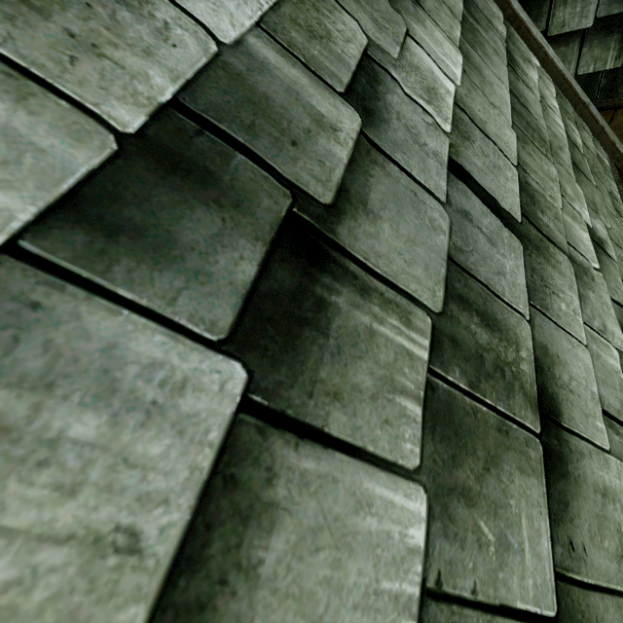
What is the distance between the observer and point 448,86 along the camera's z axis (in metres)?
2.48

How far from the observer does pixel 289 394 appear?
3.04ft

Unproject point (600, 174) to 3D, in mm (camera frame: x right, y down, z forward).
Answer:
(4351, -2062, 4695)

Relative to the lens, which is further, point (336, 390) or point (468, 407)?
point (468, 407)

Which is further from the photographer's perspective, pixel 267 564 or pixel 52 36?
pixel 52 36

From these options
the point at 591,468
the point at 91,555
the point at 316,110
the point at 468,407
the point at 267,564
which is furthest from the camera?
the point at 591,468

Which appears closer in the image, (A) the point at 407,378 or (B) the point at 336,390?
(B) the point at 336,390

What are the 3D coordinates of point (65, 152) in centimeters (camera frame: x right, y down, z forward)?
(-64, -41, 81)

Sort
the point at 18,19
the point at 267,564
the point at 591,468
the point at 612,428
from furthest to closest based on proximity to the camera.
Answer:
the point at 612,428 → the point at 591,468 → the point at 18,19 → the point at 267,564

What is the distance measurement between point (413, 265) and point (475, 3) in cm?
472

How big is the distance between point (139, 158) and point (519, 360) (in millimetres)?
1935

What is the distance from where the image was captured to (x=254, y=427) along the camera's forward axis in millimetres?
837

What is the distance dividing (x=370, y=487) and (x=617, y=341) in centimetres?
297

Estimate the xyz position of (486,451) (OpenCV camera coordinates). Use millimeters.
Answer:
(735, 588, 1311)

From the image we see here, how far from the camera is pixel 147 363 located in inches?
29.6

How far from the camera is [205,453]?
29.7 inches

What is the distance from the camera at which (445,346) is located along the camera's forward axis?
139 centimetres

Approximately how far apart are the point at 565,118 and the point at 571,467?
5411 millimetres

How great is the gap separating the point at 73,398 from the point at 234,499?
0.43 metres

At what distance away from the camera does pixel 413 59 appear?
7.46ft

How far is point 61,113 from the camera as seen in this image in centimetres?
83

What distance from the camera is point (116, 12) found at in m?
1.03

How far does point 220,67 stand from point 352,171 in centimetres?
66
